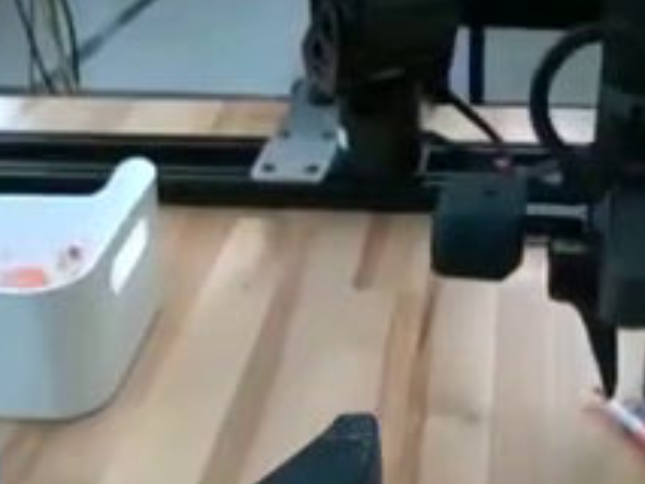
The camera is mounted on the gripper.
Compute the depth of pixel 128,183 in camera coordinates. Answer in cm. ~54.0 centimeters.
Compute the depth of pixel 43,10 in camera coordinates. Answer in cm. ~118.1 centimeters.
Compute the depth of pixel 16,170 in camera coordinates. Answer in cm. ~70.8 centimeters.
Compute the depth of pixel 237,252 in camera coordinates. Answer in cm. ~62.3 centimeters.
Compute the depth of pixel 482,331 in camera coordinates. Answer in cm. ~53.2 centimeters.
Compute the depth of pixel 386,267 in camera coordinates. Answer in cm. ~59.6 centimeters.
